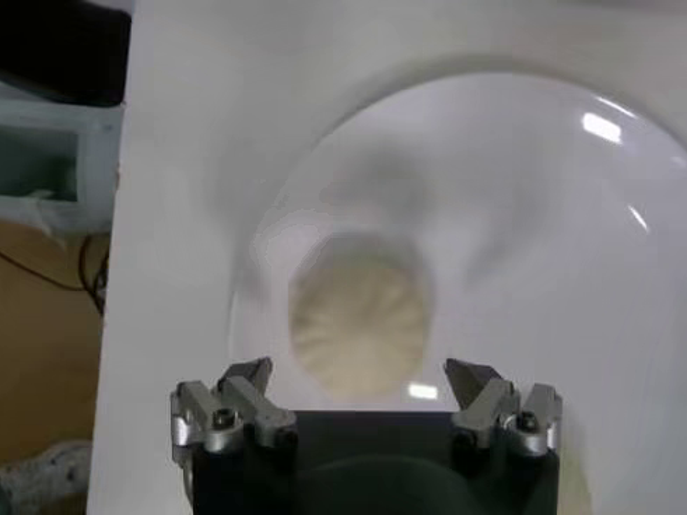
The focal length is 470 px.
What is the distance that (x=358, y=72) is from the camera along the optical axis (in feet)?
0.993

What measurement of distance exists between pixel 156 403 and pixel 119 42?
0.698 metres

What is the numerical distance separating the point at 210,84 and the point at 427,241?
6.82 inches

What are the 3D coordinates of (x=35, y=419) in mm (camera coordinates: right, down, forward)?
(-695, 364, 1026)

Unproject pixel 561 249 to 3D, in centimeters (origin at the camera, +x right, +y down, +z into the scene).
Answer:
(13.9, -0.5, 29.7)

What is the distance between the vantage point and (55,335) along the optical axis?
1.030 meters

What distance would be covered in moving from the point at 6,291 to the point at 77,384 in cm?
26.4

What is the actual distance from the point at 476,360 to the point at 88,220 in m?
0.756

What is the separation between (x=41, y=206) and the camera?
2.650ft

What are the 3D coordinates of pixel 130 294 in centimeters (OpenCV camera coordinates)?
(-13.8, 2.4, 29.7)

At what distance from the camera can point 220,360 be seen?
297mm

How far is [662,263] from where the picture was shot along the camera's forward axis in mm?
295

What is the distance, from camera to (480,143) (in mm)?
289

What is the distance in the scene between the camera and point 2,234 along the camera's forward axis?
1.029 metres

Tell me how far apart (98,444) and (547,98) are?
0.354 metres

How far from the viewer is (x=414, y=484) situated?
0.129m

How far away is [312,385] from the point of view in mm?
286

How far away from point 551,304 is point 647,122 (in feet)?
0.403
